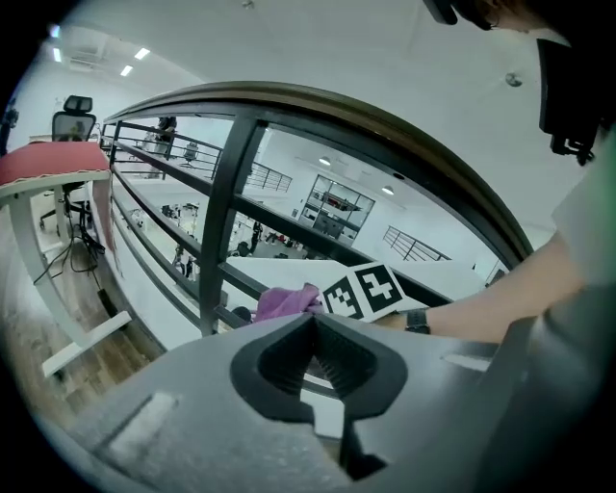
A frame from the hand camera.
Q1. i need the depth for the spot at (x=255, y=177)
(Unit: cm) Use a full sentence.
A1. From where the picture was taken, the spot at (x=255, y=177) is about 497.5 cm away.

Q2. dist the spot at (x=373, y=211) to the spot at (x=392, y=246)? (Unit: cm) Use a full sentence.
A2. Between the spot at (x=373, y=211) and the spot at (x=392, y=246), the distance is 217.6 cm.

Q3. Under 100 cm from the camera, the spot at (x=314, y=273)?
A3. No.

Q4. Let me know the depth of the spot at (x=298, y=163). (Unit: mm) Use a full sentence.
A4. From the viewpoint of this photo, the spot at (x=298, y=163) is 7009 mm away.

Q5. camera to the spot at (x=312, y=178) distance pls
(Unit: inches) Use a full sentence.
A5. In camera coordinates, the spot at (x=312, y=178) has a depth of 282.1 in.

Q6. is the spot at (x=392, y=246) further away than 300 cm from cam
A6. Yes.

